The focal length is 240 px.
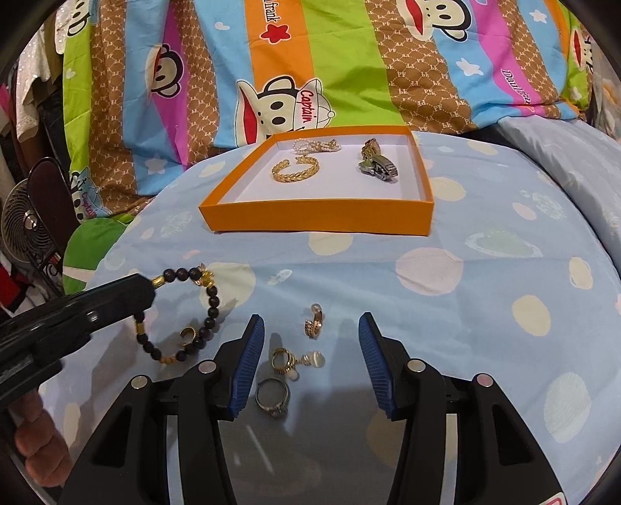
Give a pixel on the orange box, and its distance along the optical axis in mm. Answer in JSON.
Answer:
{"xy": [318, 215], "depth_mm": 186}

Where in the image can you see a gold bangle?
[295,169]

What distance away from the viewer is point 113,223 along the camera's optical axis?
43.9 centimetres

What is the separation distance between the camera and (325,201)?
0.572 feet

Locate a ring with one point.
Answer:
(273, 396)

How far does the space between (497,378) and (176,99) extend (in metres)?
0.820

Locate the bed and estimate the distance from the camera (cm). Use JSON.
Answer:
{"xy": [484, 272], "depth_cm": 13.8}

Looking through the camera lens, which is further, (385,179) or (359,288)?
(385,179)

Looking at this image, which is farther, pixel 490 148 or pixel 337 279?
pixel 490 148

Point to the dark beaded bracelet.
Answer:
(202, 306)

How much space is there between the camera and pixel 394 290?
147 mm

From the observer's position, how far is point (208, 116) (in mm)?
482

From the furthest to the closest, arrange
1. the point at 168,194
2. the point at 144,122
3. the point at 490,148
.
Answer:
the point at 144,122
the point at 168,194
the point at 490,148

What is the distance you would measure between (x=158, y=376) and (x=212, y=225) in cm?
15.0

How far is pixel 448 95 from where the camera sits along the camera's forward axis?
12.67 inches

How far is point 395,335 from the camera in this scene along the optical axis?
0.127 metres

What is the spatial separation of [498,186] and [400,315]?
0.668 ft

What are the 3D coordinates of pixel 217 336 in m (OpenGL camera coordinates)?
(-0.064, -0.051, -0.150)

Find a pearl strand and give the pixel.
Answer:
[315, 145]

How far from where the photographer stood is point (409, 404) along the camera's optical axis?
62mm

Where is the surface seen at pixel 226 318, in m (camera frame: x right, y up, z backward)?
(-0.061, -0.040, -0.159)

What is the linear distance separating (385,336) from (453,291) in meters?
0.055

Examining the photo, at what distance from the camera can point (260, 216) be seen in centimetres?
20.2
